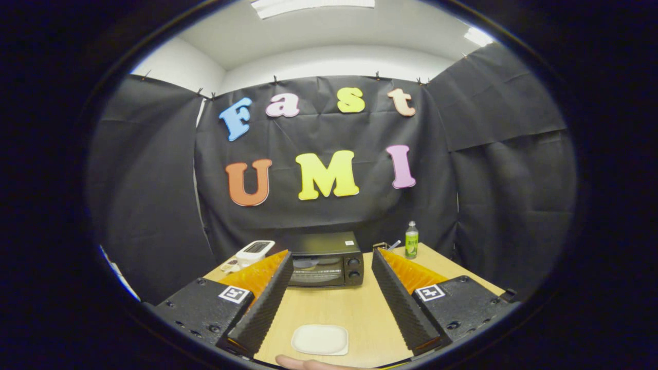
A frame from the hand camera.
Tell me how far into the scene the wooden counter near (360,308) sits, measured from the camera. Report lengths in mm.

397 mm.

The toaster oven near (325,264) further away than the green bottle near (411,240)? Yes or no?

No.

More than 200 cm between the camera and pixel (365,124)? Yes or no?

No.

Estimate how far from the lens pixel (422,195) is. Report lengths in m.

0.977 m.

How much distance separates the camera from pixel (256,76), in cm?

103.4 cm.

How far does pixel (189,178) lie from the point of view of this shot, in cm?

80.9 cm.

